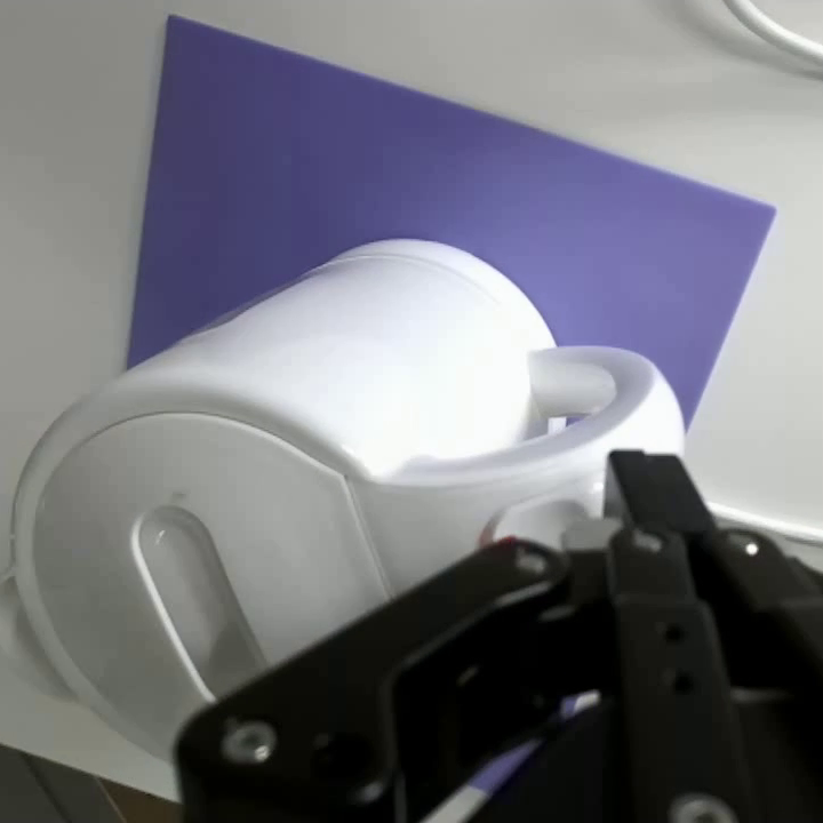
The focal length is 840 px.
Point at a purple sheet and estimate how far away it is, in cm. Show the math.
Location: (317, 161)
Endpoints: (147, 189), (753, 262)
Span in the image = sqrt((753 - 147)^2 + (262 - 189)^2) = 610 px
Real span ≈ 26.6 cm
Depth = focal length * real span / span in the image = 840 * 26.6 / 610 = 36.6 cm
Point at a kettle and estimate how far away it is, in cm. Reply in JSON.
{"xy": [302, 458], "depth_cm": 19.7}
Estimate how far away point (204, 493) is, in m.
0.202
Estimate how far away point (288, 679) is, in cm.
9.5
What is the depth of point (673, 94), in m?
0.320
